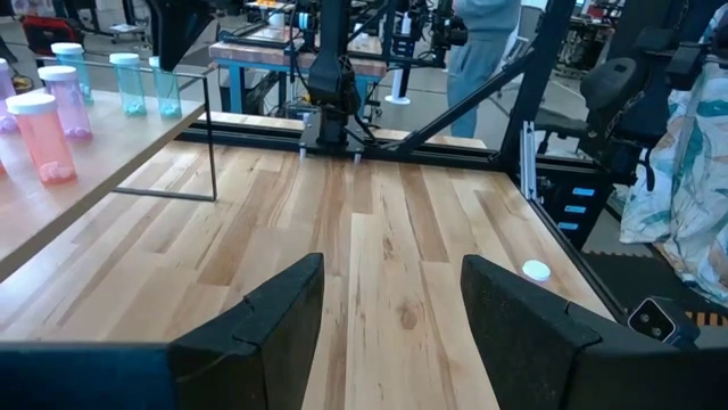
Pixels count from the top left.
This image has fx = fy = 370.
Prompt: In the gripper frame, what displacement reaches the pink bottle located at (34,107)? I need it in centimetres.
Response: Go 24.3 cm to the left, 3.4 cm up and 16.6 cm forward.

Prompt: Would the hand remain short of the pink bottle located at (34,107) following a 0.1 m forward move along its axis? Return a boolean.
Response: True

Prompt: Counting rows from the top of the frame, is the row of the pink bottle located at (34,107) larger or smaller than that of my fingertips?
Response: The row number is smaller for the pink bottle located at (34,107).

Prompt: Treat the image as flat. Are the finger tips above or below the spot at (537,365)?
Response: The finger tips appear above the spot at (537,365) in the image.

